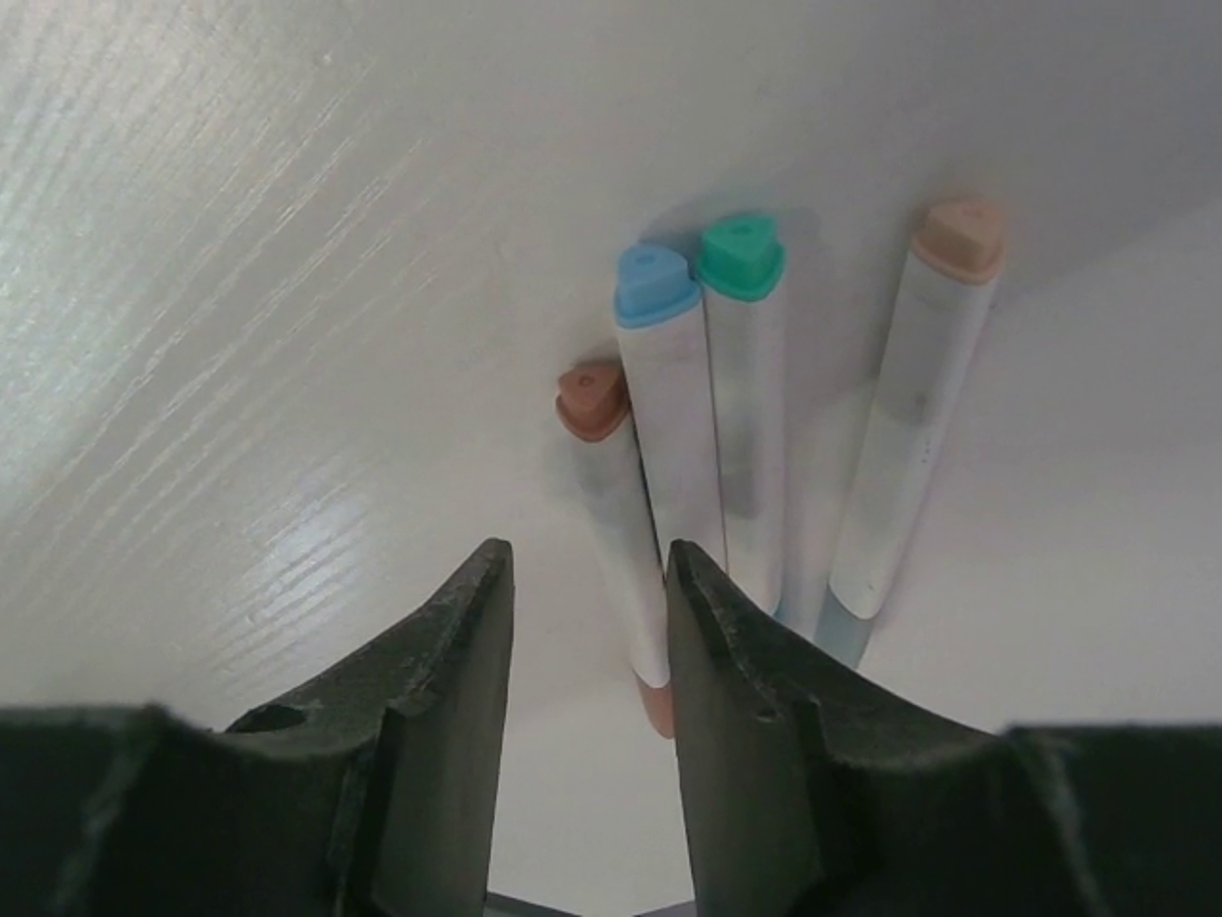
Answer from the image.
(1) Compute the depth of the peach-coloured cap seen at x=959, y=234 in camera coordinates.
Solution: 111 millimeters
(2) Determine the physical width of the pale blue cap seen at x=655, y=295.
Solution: 11 millimeters
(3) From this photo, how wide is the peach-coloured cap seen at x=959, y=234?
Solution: 12 millimeters
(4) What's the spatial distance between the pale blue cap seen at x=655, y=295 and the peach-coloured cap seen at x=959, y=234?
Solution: 42 millimeters
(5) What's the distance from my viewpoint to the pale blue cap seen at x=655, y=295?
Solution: 116 millimeters
